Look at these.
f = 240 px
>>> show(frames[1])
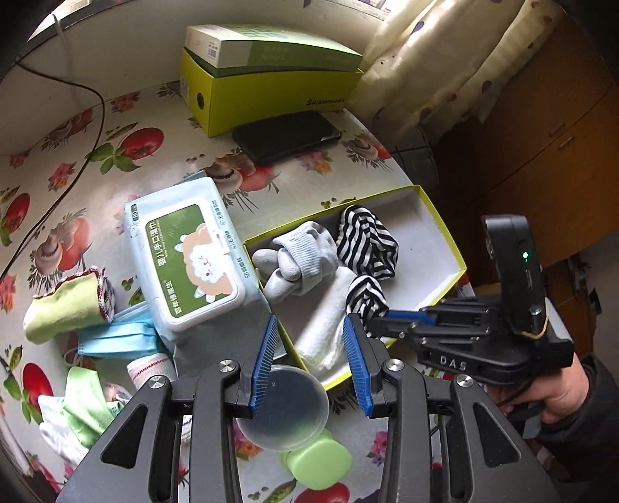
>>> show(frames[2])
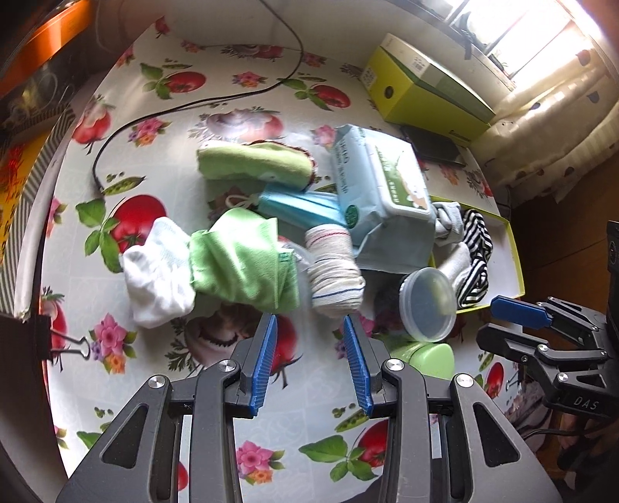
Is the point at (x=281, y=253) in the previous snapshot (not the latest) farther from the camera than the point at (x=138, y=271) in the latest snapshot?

yes

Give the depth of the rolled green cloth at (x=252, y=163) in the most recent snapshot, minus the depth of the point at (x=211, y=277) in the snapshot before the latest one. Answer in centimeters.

3.9

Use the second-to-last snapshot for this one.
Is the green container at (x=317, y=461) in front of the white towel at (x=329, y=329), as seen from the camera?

yes

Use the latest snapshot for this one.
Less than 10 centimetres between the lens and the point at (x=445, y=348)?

no

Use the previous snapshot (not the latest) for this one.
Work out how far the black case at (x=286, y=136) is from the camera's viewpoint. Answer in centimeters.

30.9

